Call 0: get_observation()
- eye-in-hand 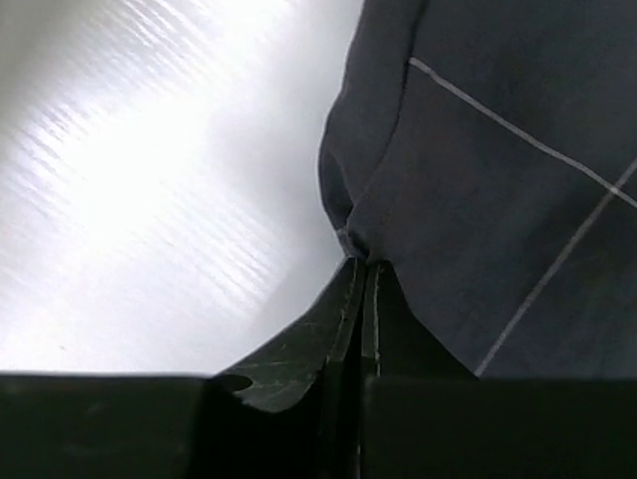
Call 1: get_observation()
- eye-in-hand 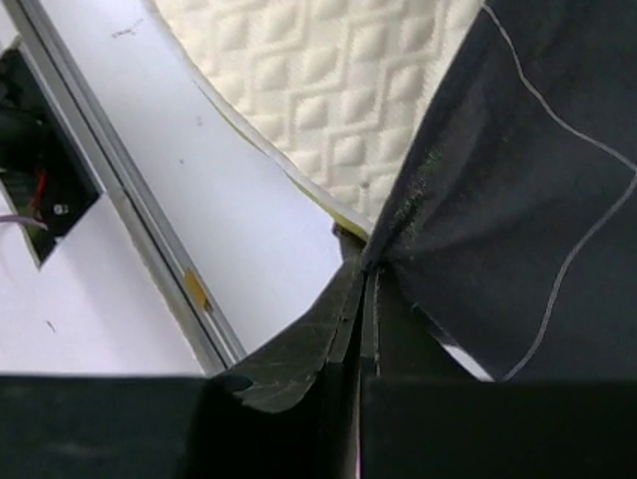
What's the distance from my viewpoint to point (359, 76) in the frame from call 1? Roughly 7.1 inches
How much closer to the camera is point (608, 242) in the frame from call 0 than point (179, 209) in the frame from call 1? 15.3 inches
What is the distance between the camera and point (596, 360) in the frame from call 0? Roughly 6.8 inches
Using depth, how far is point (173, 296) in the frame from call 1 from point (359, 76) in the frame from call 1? Roughly 16.3 inches
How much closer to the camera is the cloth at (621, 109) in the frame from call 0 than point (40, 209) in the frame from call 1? 19.2 inches
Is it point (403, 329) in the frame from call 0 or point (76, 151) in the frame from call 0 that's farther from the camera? Point (76, 151) in the frame from call 0
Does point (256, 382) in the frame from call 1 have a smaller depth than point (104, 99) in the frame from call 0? Yep
